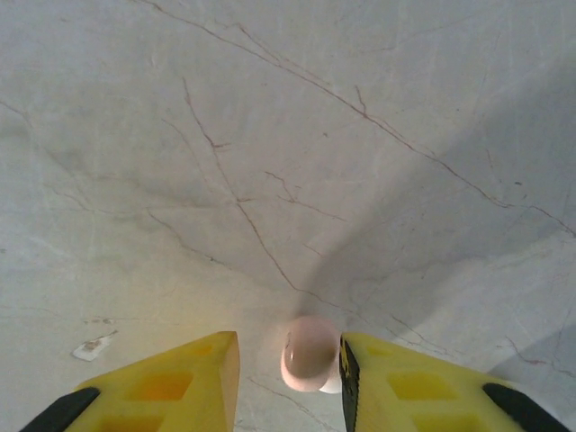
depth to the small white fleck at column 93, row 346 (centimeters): 9.0
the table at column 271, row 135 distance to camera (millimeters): 87
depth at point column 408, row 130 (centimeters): 9.6
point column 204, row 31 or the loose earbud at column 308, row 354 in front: point column 204, row 31
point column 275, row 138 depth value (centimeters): 8.7
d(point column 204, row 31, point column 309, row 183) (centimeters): 4.3
